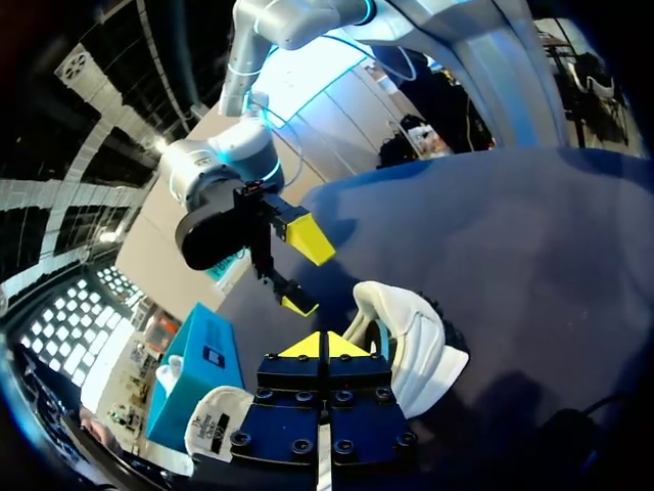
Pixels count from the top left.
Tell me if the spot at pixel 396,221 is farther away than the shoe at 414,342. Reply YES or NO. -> YES
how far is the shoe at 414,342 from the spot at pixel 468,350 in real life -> Somewhere around 90 mm.
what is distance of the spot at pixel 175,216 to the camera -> It's 1830 mm away.
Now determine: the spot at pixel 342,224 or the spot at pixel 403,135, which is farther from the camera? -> Looks like the spot at pixel 403,135.
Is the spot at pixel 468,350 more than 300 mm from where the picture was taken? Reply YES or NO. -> NO
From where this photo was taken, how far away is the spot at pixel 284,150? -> Roughly 1972 mm from the viewpoint.
